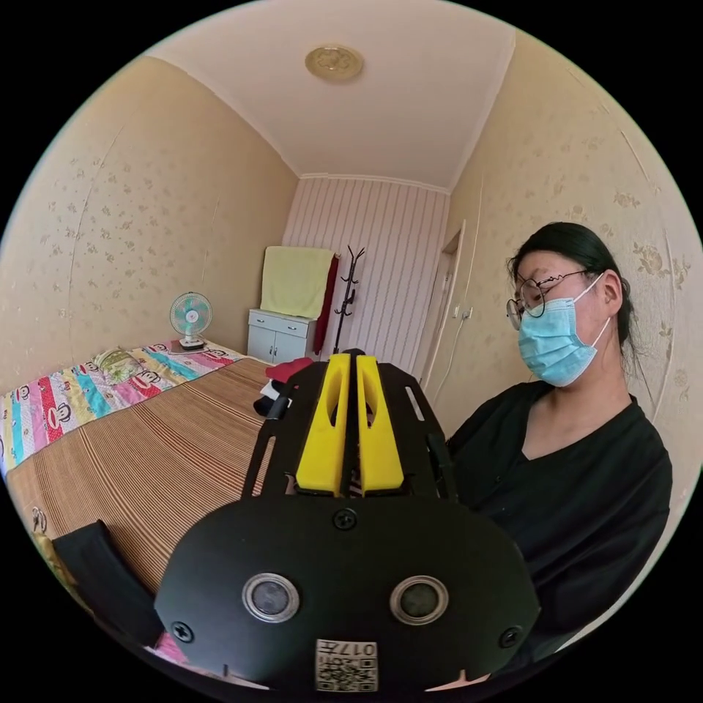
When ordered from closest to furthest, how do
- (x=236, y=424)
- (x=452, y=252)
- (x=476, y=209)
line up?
(x=236, y=424) < (x=476, y=209) < (x=452, y=252)

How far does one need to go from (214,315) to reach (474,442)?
7.858ft

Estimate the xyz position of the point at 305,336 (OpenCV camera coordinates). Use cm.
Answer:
(-54.6, -24.4, 234.2)

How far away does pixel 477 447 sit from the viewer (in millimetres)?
328

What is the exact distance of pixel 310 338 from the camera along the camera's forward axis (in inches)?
96.44

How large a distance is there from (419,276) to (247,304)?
7.273ft

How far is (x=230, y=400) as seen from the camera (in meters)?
0.964

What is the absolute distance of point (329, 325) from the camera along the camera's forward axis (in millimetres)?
2686

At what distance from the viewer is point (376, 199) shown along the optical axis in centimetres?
233.8

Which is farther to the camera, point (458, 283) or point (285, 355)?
point (285, 355)

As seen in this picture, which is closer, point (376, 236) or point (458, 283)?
point (458, 283)

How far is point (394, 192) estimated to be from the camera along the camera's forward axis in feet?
7.460

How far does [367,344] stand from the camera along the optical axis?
2756 millimetres

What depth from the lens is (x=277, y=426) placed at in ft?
0.254

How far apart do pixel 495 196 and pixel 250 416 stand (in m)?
1.842

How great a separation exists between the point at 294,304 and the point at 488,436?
8.108ft

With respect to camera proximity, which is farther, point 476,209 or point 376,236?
point 376,236

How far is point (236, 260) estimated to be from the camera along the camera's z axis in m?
1.961

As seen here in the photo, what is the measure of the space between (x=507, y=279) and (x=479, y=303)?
298 millimetres

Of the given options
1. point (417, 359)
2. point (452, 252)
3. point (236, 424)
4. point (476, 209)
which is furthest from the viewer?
point (417, 359)

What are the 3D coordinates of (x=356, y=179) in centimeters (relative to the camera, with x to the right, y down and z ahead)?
(4.4, -255.3, 231.2)

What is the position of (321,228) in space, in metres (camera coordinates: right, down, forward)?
(-0.446, -1.800, 2.538)

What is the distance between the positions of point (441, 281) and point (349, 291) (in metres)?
1.187
